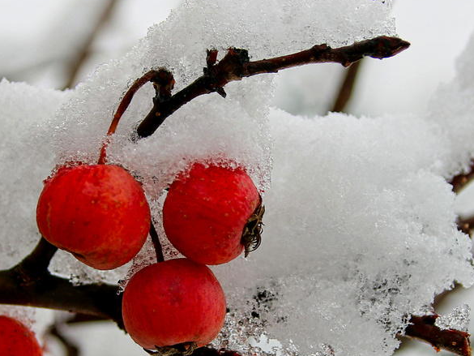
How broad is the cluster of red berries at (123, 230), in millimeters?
Somewhere near 30 mm.
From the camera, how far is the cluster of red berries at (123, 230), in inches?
5.5 in from the camera.
